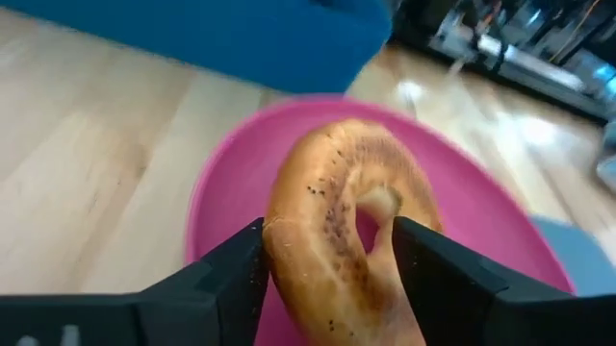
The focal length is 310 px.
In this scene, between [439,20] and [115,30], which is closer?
[115,30]

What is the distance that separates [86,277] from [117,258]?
11 millimetres

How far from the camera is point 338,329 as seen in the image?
8.4cm

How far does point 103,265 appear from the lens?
0.116 meters

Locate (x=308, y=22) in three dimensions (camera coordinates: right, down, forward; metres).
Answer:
(0.002, -0.091, 0.186)

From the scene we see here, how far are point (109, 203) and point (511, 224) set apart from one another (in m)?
0.214

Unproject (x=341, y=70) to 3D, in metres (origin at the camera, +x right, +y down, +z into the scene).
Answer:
(0.024, -0.072, 0.214)

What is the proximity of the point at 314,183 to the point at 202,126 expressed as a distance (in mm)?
107

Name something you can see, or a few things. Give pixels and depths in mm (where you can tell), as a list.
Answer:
- ring [279, 251]
- seeded bagel [336, 221]: 96 mm

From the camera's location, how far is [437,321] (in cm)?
7.8

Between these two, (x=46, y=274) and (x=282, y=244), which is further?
(x=46, y=274)

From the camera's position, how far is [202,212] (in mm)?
115

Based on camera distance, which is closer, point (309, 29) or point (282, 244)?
point (282, 244)

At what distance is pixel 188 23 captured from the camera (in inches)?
7.33

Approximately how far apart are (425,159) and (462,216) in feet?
0.137

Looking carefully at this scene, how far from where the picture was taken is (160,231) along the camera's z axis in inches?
5.19

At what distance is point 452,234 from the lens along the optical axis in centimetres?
17.7

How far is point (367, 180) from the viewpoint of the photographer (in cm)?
11.7
